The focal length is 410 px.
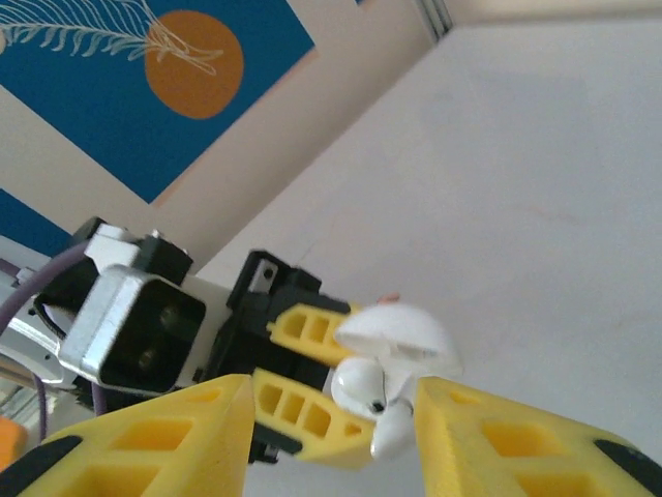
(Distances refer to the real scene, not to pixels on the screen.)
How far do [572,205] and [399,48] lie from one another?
0.556m

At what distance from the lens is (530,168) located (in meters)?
0.442

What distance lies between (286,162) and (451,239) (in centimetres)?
44.3

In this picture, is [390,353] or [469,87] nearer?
[390,353]

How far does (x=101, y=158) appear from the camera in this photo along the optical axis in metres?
0.653

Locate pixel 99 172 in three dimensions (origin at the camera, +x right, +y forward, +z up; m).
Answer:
(-0.375, 0.660, 0.124)

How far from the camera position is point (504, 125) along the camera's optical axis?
0.508 metres

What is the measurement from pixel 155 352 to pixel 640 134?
1.516 feet

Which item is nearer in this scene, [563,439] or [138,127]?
[563,439]

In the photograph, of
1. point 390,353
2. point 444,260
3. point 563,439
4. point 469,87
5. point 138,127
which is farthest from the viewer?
point 138,127

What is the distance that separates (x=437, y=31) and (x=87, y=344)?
86.4 centimetres

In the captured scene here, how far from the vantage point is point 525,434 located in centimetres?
7.0

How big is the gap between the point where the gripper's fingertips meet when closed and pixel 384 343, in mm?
47

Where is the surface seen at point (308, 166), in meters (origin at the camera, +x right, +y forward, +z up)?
(-0.037, 0.744, 0.150)

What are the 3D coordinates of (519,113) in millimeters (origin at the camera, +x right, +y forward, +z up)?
(239, 505, 169)

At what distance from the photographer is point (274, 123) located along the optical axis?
0.753 m

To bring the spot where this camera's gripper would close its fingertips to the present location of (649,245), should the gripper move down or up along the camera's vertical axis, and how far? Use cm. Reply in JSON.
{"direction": "up", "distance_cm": 3.6}

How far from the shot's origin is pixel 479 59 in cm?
63.6

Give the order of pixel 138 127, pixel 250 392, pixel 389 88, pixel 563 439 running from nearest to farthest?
pixel 563 439 → pixel 250 392 → pixel 138 127 → pixel 389 88

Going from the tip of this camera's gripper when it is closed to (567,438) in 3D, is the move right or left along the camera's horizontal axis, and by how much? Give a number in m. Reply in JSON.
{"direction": "right", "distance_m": 0.036}

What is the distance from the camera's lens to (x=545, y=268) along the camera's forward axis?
362 mm

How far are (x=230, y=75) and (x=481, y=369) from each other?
602mm

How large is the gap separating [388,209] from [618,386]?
0.321m

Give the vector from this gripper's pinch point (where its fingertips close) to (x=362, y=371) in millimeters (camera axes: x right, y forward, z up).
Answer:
(10, 49, -9)

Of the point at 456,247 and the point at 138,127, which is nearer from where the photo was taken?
the point at 456,247

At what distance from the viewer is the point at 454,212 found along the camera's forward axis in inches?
18.32

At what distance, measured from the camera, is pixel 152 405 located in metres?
0.074
